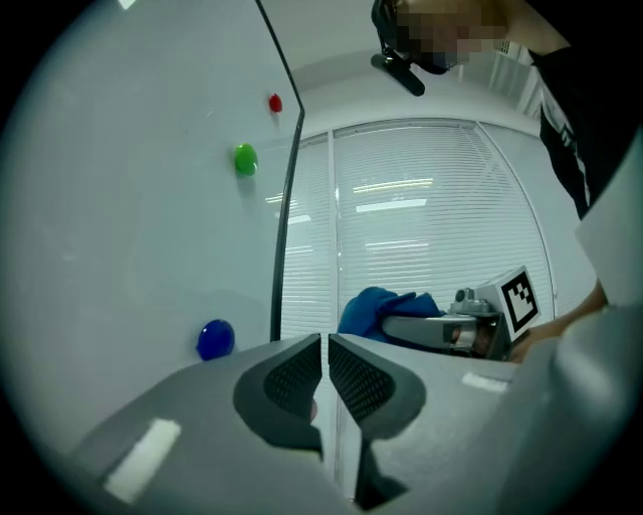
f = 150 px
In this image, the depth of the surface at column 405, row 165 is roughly 27 in.
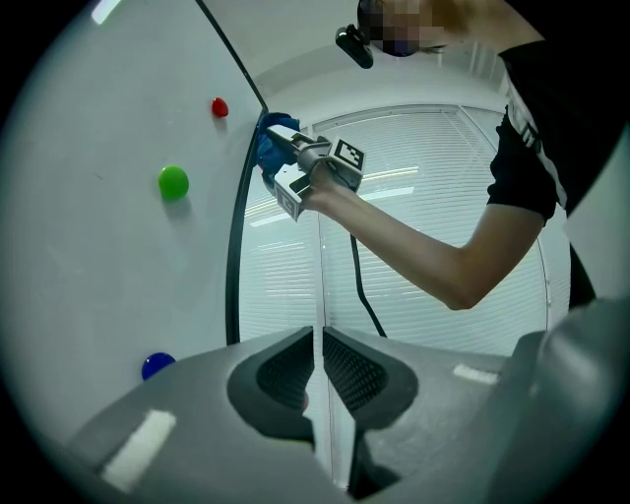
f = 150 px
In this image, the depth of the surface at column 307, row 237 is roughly 26 in.
